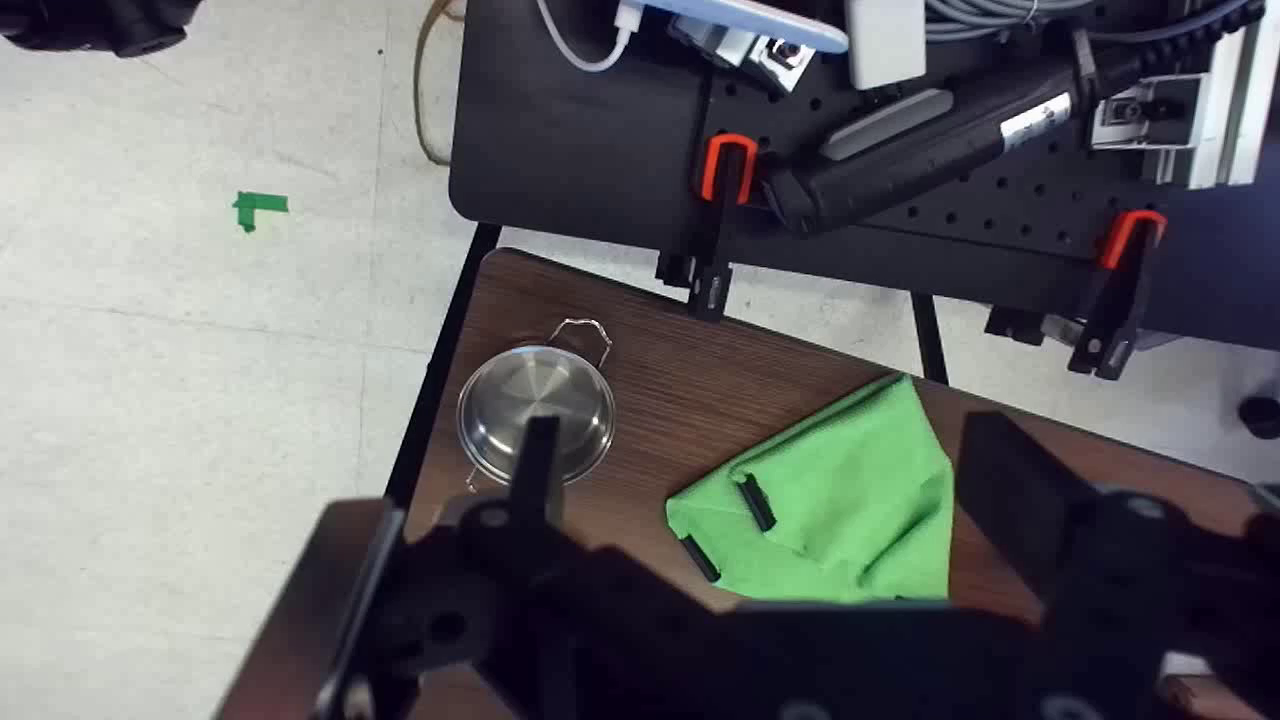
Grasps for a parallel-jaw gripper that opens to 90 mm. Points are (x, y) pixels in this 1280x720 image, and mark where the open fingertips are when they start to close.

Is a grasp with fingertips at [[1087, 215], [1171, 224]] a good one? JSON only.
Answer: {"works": false, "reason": "off_balance"}

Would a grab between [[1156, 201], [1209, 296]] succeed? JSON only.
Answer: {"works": false, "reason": "slips"}

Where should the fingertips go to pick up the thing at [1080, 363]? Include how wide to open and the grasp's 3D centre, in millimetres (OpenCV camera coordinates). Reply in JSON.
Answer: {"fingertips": [[1069, 281], [1142, 327]], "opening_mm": 67, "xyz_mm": [303, -38, 481]}

